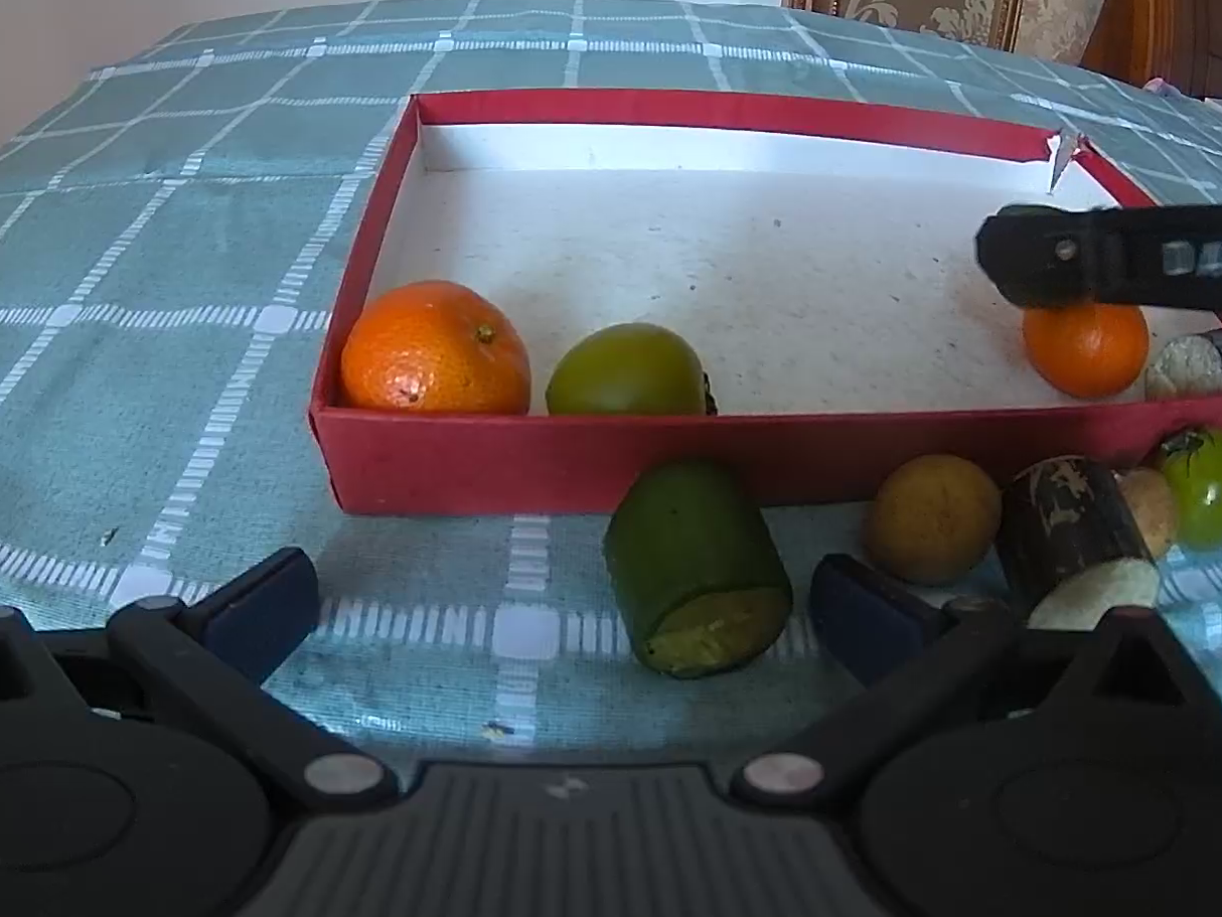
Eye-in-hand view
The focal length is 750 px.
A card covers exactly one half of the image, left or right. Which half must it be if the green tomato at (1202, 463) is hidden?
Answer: right
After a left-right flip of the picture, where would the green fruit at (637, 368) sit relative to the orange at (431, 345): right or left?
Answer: left
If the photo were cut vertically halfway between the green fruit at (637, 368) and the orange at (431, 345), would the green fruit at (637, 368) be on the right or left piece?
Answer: right
